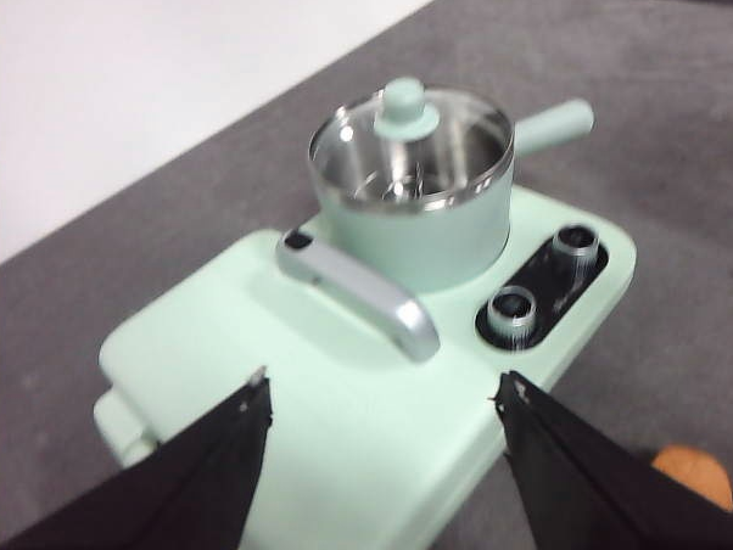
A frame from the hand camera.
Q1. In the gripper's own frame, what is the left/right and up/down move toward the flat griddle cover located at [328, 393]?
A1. 3.6 centimeters to the left, 12.5 centimeters down

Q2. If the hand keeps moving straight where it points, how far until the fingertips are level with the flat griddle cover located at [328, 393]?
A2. 18.4 centimeters

